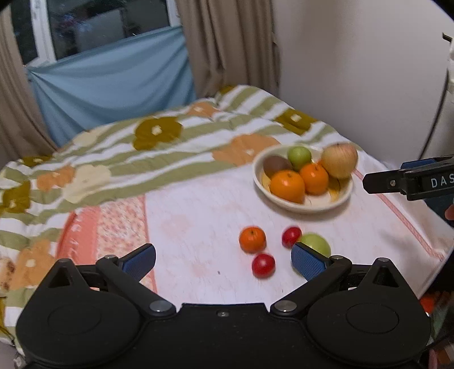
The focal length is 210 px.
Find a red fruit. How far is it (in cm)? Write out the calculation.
Pixel: (264, 264)
Edge pixels: (251, 265), (275, 265)
Size in pixels = 275 - 251 = 24 px
True size ~ 3.1 cm
Depth = focal length * true size / size in pixels = 210 * 3.1 / 24 = 27.1 cm
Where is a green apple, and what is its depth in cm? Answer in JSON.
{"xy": [312, 240], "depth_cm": 25.3}
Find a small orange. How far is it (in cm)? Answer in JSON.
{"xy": [287, 183], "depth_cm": 32.9}
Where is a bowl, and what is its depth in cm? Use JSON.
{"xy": [342, 187], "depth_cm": 36.0}
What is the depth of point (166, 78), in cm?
128.6
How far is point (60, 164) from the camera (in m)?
0.897
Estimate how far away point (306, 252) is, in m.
0.124
